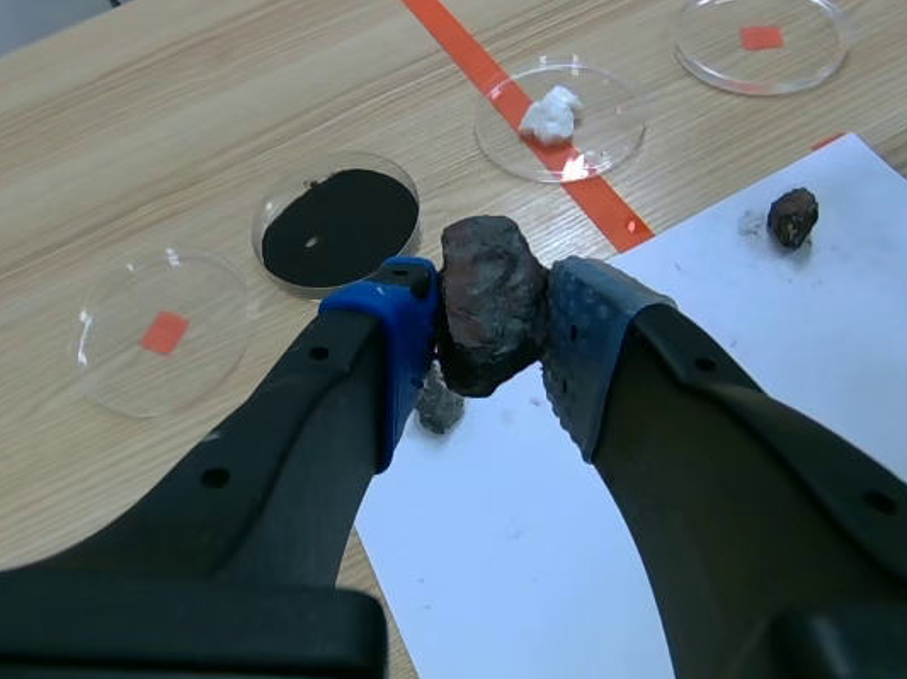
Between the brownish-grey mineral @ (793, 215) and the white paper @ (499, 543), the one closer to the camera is the white paper.
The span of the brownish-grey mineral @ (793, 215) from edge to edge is 2.3 cm.
